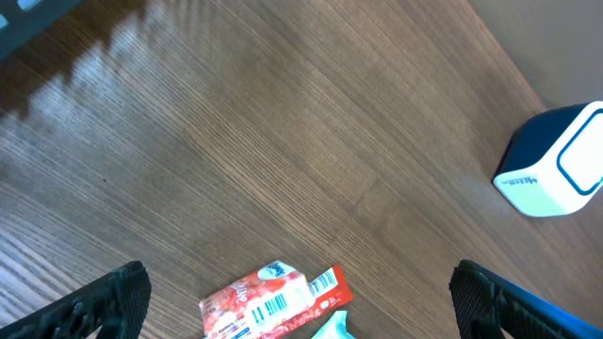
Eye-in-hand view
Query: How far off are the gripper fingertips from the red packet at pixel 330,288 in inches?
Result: 7.6
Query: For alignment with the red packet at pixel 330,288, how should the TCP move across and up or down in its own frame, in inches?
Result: 1.0 right / 5.6 down
